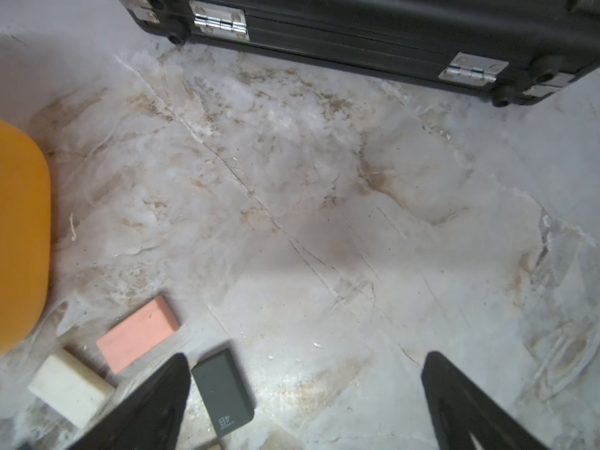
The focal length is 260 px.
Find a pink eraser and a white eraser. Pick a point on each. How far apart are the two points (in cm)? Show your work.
Pink eraser: pixel (137, 333), depth ≈ 16.6 cm
White eraser: pixel (68, 386), depth ≈ 16.1 cm
Offset in the image plane ≈ 5.0 cm
Depth offset = 16.6 - 16.1 = 0.5 cm
Total distance = √(offset in the image plane² + depth offset²) = √(5.0² + 0.5²) = 5.0 cm
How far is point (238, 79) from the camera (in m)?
0.189
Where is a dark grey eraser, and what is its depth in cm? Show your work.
Location: (223, 390)
Edge pixels: (202, 398), (244, 381)
Size in pixels = √((244 - 202)² + (398 - 381)²) = 45 px
Physical size ≈ 2.8 cm
Distance = focal length × physical size / size in pixels = 260 × 2.8 / 45 = 16.2 cm
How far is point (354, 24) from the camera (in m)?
0.146
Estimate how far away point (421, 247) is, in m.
0.187
